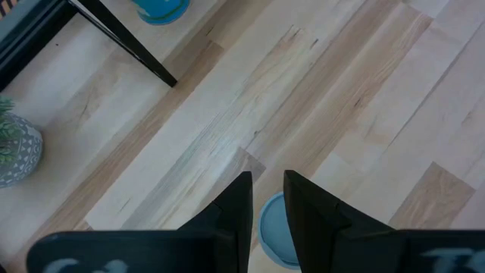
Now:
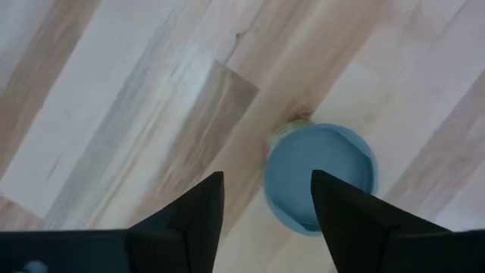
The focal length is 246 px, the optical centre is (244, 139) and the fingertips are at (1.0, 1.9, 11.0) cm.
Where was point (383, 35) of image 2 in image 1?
[351, 139]
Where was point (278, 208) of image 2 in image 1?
[266, 245]
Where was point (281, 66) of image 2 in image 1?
[282, 154]
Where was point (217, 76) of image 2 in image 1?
[239, 157]
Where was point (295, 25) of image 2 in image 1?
[292, 129]
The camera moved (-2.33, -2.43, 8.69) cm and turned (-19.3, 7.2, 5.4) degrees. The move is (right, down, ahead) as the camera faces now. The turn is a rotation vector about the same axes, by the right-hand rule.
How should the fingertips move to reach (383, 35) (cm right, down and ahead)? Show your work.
Match in image 1: (351, 139)
Lens distortion: small
Without the rotation = (351, 139) rotated by (19.3, -7.2, -5.4) degrees = (317, 46)
Shift in x = 317 - 383 = -66 px
Pixels from centre = 317 - 244 = 73 px
Depth = (focal length · move right - pixels from centre · move ahead) / shift = (246 · (-2.33) - 73 · 8.69) / (-66) = (-573.18 - 634.37) / (-66) = -1207.55 / (-66) = 18.3 cm
Right of the camera = (x - centre x) · depth / focal length = (383 - 244) · 18.3 / 246 = 10.3 cm
Down from the camera = (y - centre y) · depth / focal length = (35 - 139) · 18.3 / 246 = -7.7 cm
Offset = (right, down, depth) - fingertips = (10.3, -7.7, 18.3) - (1.0, 1.9, 11.0) = (9.3, -9.6, 7.3) cm
Between the fingers? no
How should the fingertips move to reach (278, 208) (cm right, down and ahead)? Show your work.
Match in image 1: (266, 245)
Lens distortion: small
Without the rotation = (266, 245) rotated by (19.3, -7.2, -5.4) degrees = (240, 155)
Shift in y = 155 - 208 = -53 px
Pixels from centre = 155 - 139 = 16 px
Depth = (focal length · move down - pixels from centre · move ahead) / shift = (246 · (-2.43) - 16 · 8.69) / (-53) = (-597.78 - 139.04) / (-53) = -736.82 / (-53) = 13.9 cm
Right of the camera = (x - centre x) · depth / focal length = (278 - 244) · 13.9 / 246 = 1.9 cm
Down from the camera = (y - centre y) · depth / focal length = (208 - 139) · 13.9 / 246 = 3.9 cm
Offset = (right, down, depth) - fingertips = (1.9, 3.9, 13.9) - (1.0, 1.9, 11.0) = (0.9, 2.0, 2.9) cm
Between the fingers? no
